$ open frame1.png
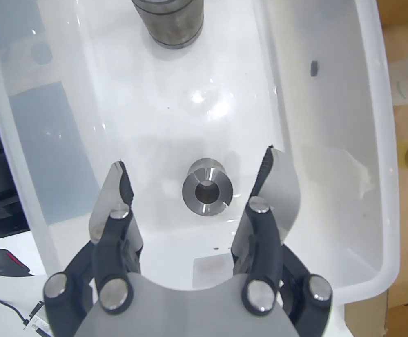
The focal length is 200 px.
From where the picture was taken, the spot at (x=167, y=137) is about 7.4 inches away.
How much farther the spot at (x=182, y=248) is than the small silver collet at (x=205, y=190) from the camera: 2.6 inches.
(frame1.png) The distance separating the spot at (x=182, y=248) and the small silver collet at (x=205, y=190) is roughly 3.9 inches.
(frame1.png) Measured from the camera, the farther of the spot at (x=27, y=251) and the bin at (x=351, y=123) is the spot at (x=27, y=251).
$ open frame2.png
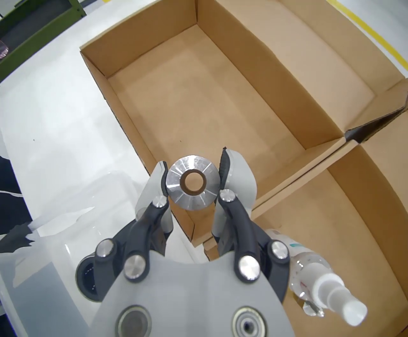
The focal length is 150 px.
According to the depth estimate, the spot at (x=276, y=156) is 8.9 inches from the camera.
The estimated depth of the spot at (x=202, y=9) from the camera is 9.4 inches.
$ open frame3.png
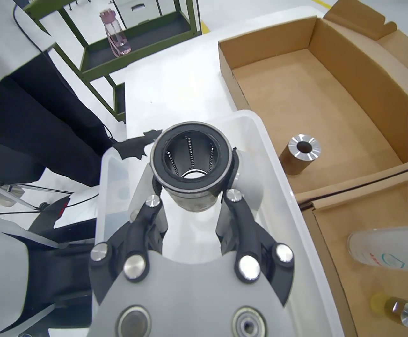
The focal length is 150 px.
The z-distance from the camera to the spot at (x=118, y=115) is 41.3 inches.
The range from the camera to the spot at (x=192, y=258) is 8.2 inches.
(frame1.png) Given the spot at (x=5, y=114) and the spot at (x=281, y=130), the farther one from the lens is the spot at (x=281, y=130).
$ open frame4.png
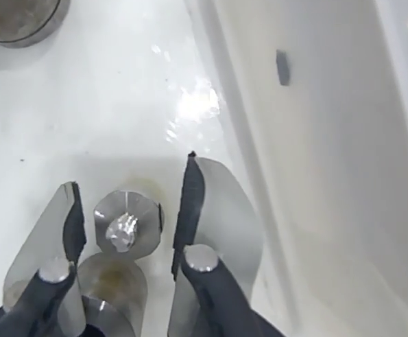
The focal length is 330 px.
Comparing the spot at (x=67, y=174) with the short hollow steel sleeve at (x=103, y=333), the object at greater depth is the spot at (x=67, y=174).
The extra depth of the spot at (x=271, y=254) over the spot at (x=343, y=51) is 3.4 inches.
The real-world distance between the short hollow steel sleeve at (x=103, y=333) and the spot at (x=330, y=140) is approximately 3.7 inches.
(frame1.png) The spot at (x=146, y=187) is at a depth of 7.9 inches.
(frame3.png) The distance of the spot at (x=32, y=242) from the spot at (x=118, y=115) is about 33.7 inches.
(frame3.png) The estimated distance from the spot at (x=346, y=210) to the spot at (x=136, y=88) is 19.3 inches.
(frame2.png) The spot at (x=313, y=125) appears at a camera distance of 7.4 inches.
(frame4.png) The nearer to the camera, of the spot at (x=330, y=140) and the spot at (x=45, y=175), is the spot at (x=330, y=140).
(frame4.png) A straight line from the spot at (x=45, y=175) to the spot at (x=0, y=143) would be 1.1 inches long.
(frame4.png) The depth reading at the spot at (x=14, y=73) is 5.6 inches.
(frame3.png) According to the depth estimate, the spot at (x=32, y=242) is 15.9 inches from the camera.
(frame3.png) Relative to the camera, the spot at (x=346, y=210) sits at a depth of 7.3 inches.
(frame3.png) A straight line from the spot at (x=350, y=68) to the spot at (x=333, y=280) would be 12.8 inches long.
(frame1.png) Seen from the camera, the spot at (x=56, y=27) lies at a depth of 6.5 inches.
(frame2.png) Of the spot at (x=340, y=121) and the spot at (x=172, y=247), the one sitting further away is the spot at (x=172, y=247).
